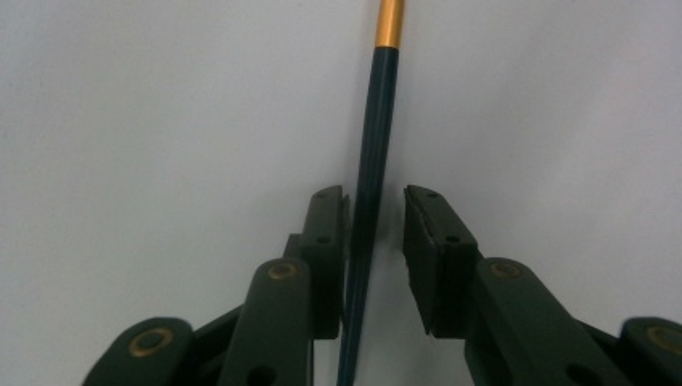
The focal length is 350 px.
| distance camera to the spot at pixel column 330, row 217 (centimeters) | 8.0 |
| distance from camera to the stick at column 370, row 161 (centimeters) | 10.6 |
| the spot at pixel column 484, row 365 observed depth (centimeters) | 6.6 |
